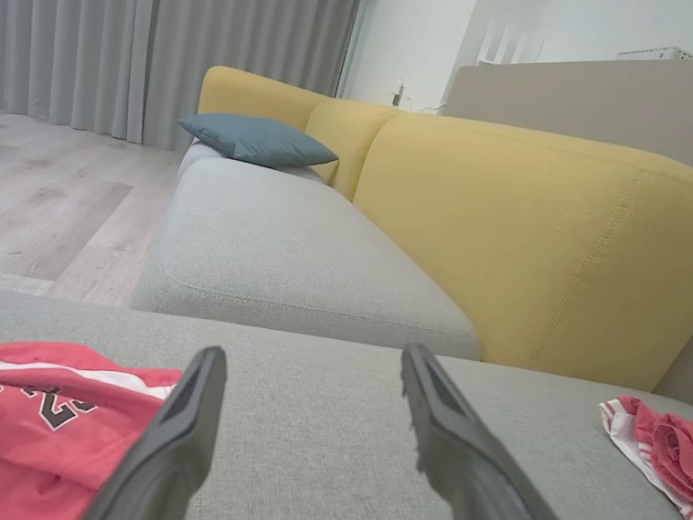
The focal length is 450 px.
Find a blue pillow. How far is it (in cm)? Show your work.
Location: (259, 142)
Endpoints: (180, 125), (336, 156)
Size in pixels = sqrt((336 - 180)**2 + (156 - 125)**2) = 159 px
Actual size ~ 63.5 cm
Distance = focal length * actual size / size in pixels = 450 * 63.5 / 159 = 179.7 cm
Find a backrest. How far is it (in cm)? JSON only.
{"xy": [571, 233], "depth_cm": 67.3}
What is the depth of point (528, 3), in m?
1.660
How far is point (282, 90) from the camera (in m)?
2.663
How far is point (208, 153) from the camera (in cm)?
166.0
